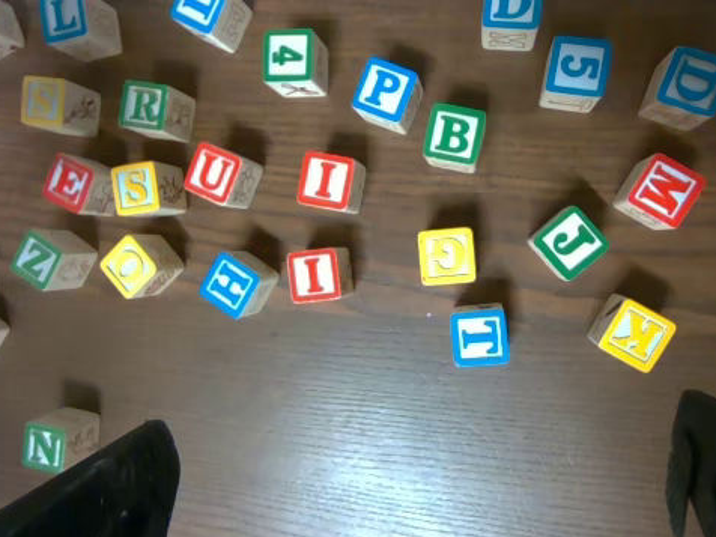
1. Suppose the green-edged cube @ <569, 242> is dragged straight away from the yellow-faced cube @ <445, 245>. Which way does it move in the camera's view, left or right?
Right
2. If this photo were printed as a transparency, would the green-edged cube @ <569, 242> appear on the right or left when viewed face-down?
Left
